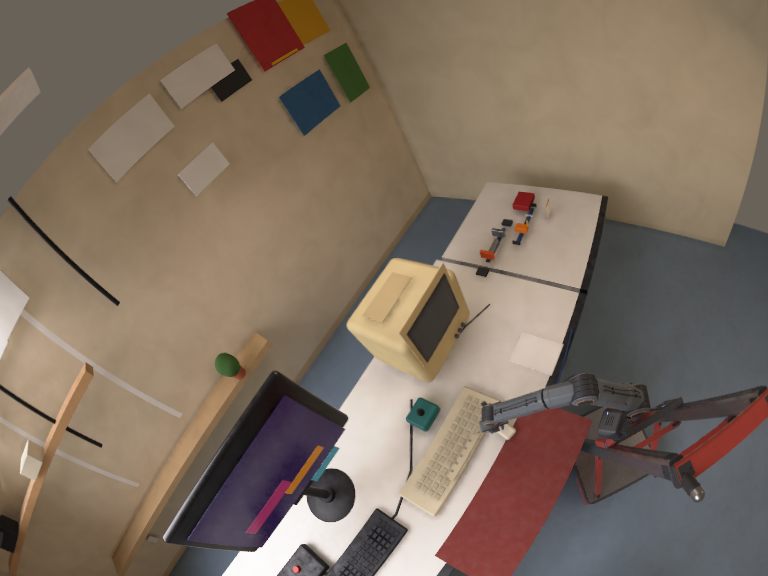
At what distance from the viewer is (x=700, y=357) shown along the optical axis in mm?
1646

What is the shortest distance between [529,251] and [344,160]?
192.6 cm

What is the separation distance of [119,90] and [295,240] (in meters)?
1.94

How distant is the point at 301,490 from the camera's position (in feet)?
4.52

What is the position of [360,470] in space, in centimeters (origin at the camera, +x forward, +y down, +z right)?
(166.1, 103.7, -13.4)

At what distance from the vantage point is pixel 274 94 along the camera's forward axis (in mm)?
2265

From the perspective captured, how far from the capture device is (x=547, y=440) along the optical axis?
4.437ft

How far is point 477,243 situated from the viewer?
2349mm

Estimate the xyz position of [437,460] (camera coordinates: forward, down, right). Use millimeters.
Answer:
(1510, 887, 275)

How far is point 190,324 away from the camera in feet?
7.31

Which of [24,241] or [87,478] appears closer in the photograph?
[24,241]

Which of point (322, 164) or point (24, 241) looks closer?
point (24, 241)

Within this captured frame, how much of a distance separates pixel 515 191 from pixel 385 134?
160.3cm

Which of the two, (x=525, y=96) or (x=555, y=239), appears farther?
(x=525, y=96)

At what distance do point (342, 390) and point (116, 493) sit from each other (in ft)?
7.97

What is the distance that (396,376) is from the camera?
1961 millimetres

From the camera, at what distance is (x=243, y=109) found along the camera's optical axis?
211.7 cm

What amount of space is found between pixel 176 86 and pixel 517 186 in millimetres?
2770

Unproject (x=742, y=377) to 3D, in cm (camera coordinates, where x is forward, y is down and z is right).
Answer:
(134.3, 68.6, 274.7)

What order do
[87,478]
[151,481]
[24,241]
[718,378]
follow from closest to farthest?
1. [24,241]
2. [718,378]
3. [87,478]
4. [151,481]

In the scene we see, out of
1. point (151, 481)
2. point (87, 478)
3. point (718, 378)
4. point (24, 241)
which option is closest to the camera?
point (24, 241)

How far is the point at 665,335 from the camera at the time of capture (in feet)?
6.25

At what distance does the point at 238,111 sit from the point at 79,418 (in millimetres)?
2662
